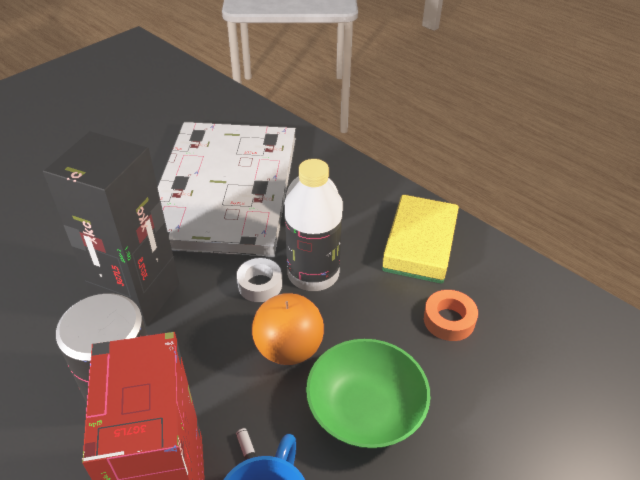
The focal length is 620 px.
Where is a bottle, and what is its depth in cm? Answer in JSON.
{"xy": [313, 228], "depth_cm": 65.5}
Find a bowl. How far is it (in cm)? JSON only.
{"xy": [368, 393], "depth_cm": 62.7}
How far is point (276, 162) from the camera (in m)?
0.86
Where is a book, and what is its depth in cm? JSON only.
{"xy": [226, 188], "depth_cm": 82.5}
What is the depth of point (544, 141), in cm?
230.2
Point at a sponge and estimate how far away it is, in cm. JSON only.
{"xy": [420, 239], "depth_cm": 74.7}
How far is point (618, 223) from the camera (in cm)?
199.4
